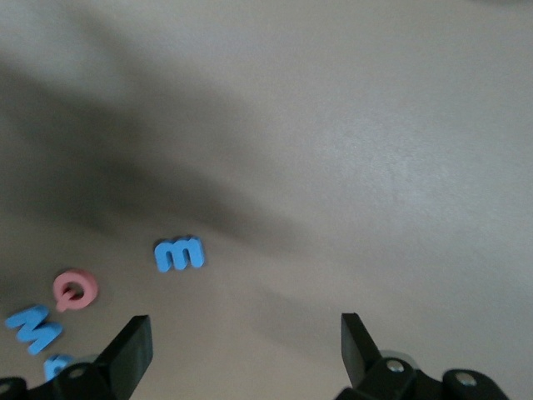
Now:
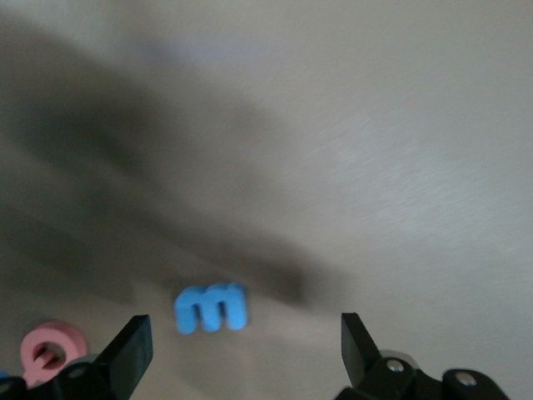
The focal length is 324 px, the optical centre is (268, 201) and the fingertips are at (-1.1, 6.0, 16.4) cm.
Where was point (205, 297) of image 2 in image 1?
[175, 246]
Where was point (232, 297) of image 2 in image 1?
[193, 246]
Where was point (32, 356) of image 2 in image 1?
[61, 291]
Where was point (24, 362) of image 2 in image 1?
[56, 295]
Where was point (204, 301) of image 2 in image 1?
[174, 249]
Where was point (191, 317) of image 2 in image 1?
[166, 260]
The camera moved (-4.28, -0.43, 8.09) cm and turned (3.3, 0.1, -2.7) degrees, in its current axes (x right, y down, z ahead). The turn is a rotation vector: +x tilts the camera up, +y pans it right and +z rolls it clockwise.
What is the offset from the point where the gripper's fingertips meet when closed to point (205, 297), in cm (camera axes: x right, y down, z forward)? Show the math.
Same point in image 1: (175, 246)
Lens distortion: small
With the camera's turn undone = (175, 246) rotated by (-3.3, -0.1, 2.7) degrees = (171, 261)
Parallax in y = 261 - 297 = -36 px
Pixels from centre = 261 - 201 = 60 px
Depth = (focal length * move down - pixels from centre * move ahead) / parallax = (324 * (-0.43) - 60 * 8.09) / (-36) = (-139.32 - 485.4) / (-36) = -624.72 / (-36) = 17.4 cm
Right of the camera = (x - centre x) * depth / focal length = (205 - 268) * 17.4 / 324 = -3.4 cm
Down from the camera = (y - centre y) * depth / focal length = (297 - 201) * 17.4 / 324 = 5.2 cm
Offset = (right, down, depth) - fingertips = (-3.4, 5.2, 17.4) - (-1.1, 6.0, 16.4) = (-2.3, -0.8, 1.0) cm
Between the fingers? maybe
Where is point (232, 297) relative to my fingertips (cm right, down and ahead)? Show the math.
Same point in image 1: (193, 246)
Lens distortion: small
With the camera's turn undone = (193, 246) rotated by (-3.3, -0.1, 2.7) degrees = (189, 262)
Parallax in x = 189 - 232 = -43 px
Pixels from centre = 189 - 268 = -79 px
Depth = (focal length * move right - pixels from centre * move ahead) / parallax = (324 * (-4.28) - (-79) * 8.09) / (-43) = (-1386.72 - (-639.11)) / (-43) = -747.61 / (-43) = 17.4 cm
Right of the camera = (x - centre x) * depth / focal length = (232 - 268) * 17.4 / 324 = -1.9 cm
Down from the camera = (y - centre y) * depth / focal length = (297 - 201) * 17.4 / 324 = 5.2 cm
Offset = (right, down, depth) - fingertips = (-1.9, 5.2, 17.4) - (-1.1, 6.0, 16.4) = (-0.8, -0.8, 1.0) cm
Between the fingers? maybe
